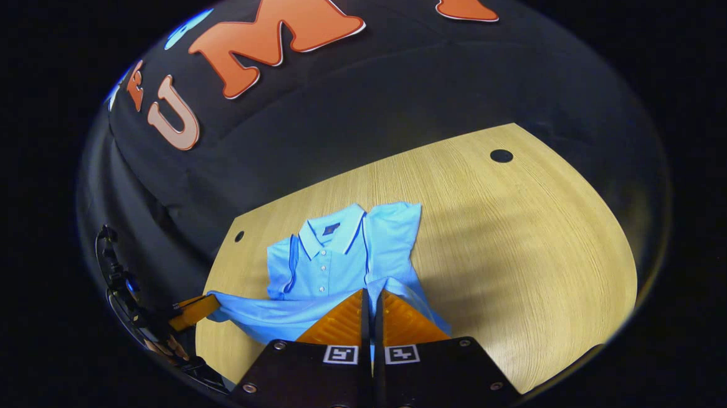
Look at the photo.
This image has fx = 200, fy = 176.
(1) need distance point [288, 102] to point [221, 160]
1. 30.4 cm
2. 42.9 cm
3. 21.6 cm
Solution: 1
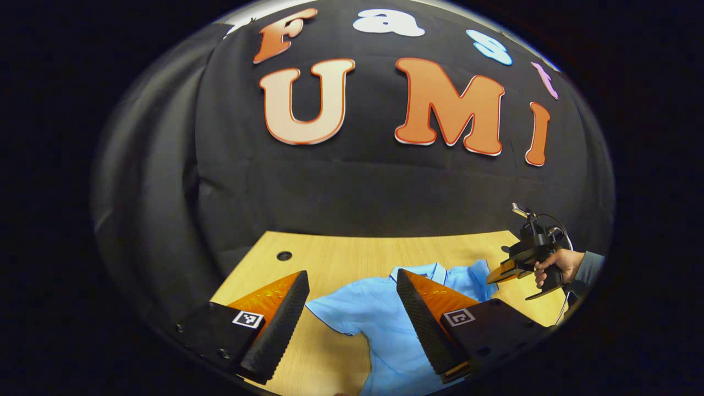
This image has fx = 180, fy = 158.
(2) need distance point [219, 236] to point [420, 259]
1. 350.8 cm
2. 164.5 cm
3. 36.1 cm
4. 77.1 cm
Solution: 4
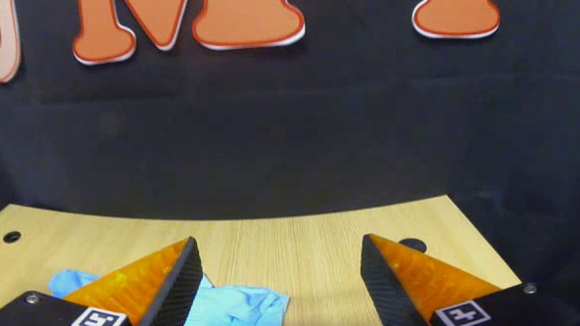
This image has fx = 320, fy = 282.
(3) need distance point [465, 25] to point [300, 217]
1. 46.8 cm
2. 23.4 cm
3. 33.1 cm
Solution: 1
